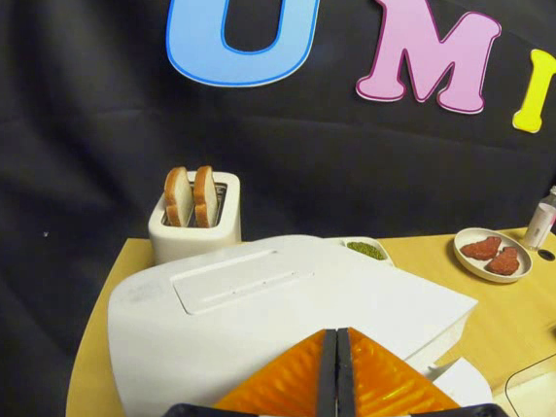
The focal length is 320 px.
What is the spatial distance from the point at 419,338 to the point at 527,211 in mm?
1061

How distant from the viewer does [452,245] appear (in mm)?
647

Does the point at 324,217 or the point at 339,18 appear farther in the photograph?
the point at 324,217

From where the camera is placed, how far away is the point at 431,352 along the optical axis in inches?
5.96

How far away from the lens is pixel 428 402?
7.5 centimetres

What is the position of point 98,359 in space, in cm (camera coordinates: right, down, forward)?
(-27.0, 24.1, 34.1)

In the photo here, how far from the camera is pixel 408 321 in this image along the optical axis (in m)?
0.164

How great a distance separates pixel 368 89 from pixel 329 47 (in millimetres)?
128

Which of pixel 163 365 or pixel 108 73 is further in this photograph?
pixel 108 73

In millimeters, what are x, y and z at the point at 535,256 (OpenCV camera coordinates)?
(651, 151, 590)

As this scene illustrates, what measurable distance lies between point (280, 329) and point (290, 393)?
0.074m

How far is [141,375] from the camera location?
132mm

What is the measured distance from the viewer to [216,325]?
173mm

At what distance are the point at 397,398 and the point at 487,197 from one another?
2.971ft

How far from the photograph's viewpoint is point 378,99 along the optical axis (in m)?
0.574

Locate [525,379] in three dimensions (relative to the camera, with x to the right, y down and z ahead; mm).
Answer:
(343, 298, 277)

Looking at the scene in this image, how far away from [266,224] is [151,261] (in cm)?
27.3

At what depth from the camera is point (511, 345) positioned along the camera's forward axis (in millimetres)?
352

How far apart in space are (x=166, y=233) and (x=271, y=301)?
9.76 inches

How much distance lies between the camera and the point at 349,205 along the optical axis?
0.701 metres

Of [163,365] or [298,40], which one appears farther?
[298,40]
